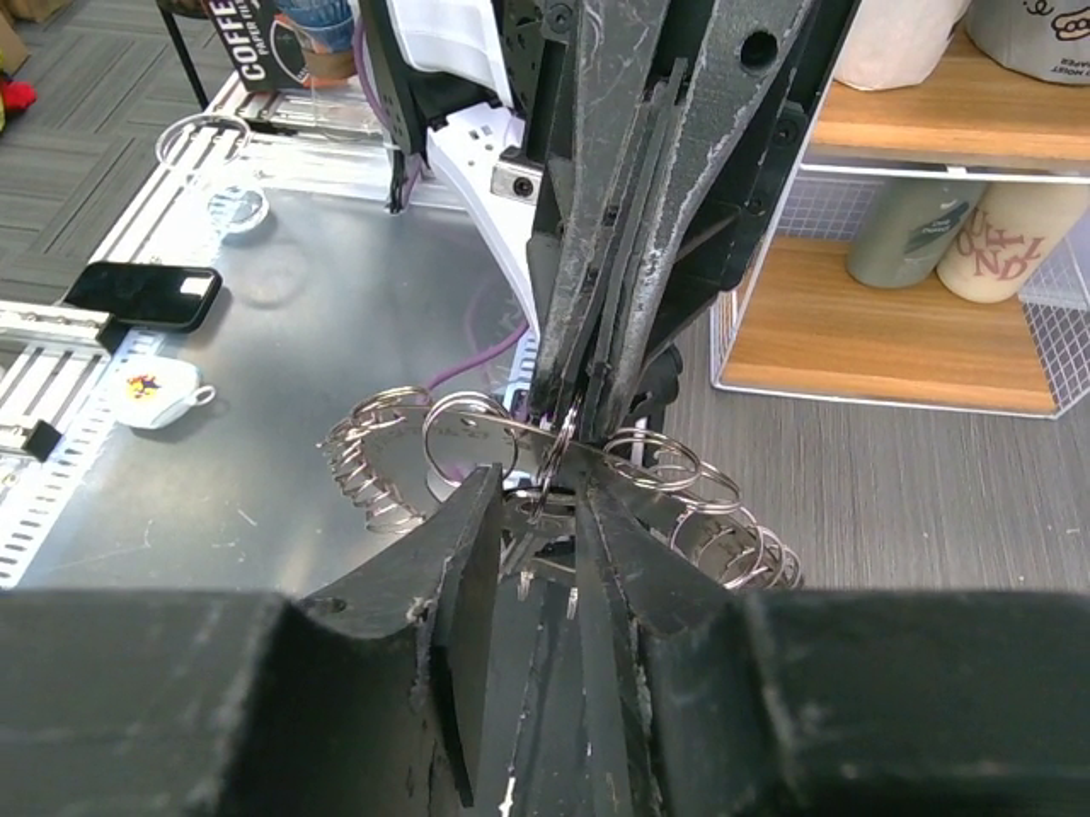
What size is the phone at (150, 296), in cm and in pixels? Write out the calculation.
True size ≈ 14.4 cm
Endpoints: (69, 291), (212, 301)
Size in the image = √((212 − 69)² + (301 − 291)²) = 143 px
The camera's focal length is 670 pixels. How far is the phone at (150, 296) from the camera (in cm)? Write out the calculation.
Distance from the camera = focal length × true size / size in the image = 670 × 14.4 / 143 = 67.5 cm
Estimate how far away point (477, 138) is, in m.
0.48
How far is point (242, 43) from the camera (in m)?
0.77
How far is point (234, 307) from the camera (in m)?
0.65
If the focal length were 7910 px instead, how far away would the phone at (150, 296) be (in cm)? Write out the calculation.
Distance from the camera = focal length × true size / size in the image = 7910 × 14.4 / 143 = 796.5 cm
